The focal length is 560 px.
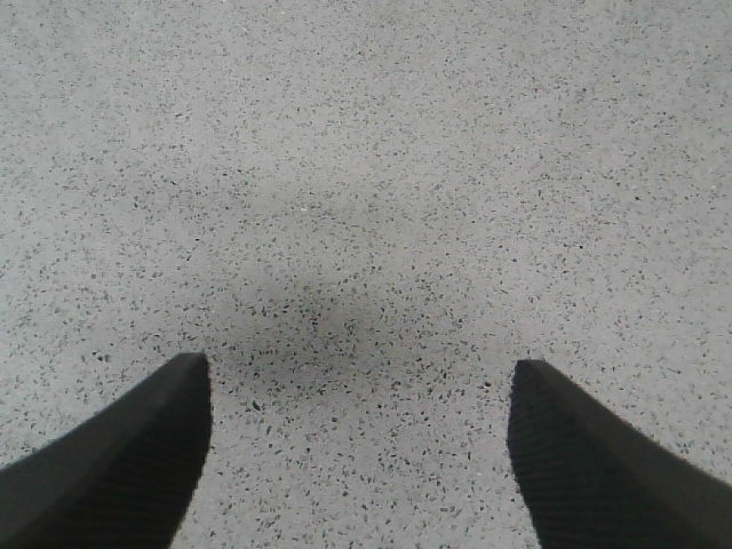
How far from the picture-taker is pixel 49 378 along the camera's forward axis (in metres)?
0.292

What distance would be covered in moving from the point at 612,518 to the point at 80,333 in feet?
0.961

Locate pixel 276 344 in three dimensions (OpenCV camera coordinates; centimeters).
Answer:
(-4.6, 4.5, 30.2)

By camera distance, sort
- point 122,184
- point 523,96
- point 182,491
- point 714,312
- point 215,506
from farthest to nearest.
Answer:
point 523,96
point 122,184
point 714,312
point 215,506
point 182,491

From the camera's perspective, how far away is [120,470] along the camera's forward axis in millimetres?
80

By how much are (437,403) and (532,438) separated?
0.190m

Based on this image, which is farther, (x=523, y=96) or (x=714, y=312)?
(x=523, y=96)

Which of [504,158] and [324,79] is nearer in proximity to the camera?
[504,158]

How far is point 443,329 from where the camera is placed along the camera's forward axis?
30.7cm

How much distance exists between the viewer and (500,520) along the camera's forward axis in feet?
0.870

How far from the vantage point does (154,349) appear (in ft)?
0.982

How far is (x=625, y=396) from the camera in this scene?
0.960 ft

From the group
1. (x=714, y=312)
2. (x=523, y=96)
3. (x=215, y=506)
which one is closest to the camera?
(x=215, y=506)

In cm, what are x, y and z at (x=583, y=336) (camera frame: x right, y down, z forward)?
(12.0, 4.1, 30.7)

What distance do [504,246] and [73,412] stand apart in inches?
9.75

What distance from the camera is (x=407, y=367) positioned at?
29.7cm

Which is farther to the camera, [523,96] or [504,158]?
[523,96]

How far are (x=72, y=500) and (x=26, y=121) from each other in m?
0.368

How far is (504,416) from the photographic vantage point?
28.7cm

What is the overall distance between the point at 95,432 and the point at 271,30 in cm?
37.6

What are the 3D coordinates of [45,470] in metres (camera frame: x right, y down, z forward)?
(-0.041, 0.027, 0.073)

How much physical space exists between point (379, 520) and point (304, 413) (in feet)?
0.201

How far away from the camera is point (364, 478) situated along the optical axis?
0.894 ft
